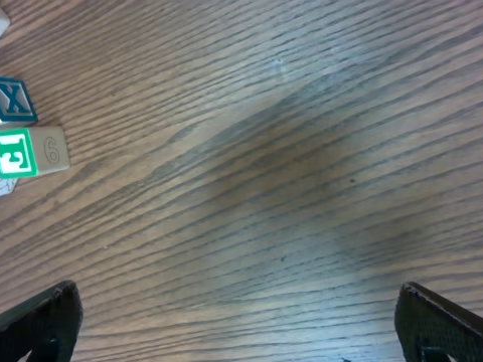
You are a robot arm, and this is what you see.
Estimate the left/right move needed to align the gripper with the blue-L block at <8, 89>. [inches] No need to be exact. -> left: 6 inches
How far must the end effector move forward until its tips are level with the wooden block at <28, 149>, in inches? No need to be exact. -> ~4 inches
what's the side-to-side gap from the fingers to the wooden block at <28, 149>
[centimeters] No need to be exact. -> left: 13 centimeters
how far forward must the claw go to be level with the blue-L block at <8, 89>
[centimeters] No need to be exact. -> ~14 centimeters
